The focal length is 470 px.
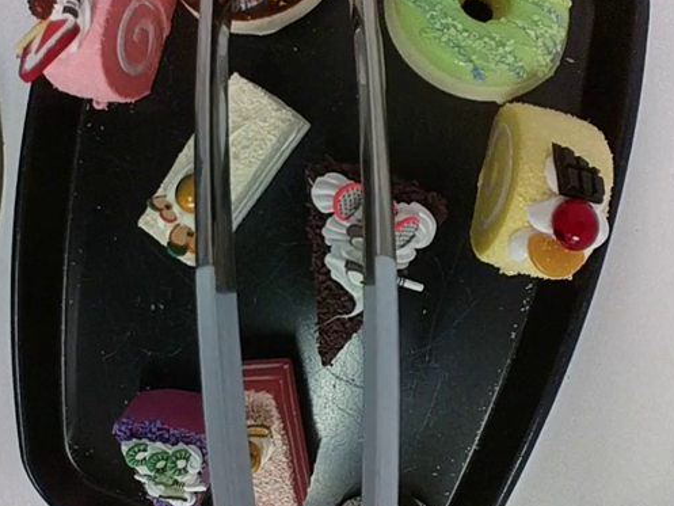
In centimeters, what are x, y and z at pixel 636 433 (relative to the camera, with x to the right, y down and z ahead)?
(15.1, 8.7, 18.7)

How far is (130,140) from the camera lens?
187mm

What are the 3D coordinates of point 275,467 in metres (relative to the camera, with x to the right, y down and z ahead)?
(-0.023, 0.084, 0.168)

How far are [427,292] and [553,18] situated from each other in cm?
11.5

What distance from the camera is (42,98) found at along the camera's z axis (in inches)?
6.50

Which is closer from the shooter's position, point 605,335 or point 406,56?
point 406,56

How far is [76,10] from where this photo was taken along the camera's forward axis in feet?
0.410

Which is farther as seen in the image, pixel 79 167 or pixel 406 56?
pixel 79 167

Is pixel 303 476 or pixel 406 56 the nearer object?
pixel 406 56

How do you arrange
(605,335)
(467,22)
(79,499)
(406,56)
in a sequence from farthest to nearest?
(79,499) > (605,335) > (406,56) > (467,22)

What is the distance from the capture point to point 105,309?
0.201 m

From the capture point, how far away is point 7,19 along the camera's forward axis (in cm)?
18.3

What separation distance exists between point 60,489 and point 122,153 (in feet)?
0.619

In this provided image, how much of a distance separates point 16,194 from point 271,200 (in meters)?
0.115

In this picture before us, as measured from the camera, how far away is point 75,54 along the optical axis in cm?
13.6

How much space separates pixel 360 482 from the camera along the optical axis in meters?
0.204

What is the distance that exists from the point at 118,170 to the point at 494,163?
0.156 m

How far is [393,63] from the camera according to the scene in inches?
6.79

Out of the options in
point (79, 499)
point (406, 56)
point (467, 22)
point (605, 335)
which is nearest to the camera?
point (467, 22)

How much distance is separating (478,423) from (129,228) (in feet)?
0.587

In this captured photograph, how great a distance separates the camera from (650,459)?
189 millimetres

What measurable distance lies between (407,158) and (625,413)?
159mm

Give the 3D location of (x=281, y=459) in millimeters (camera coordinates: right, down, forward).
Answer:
(-21, 80, 167)
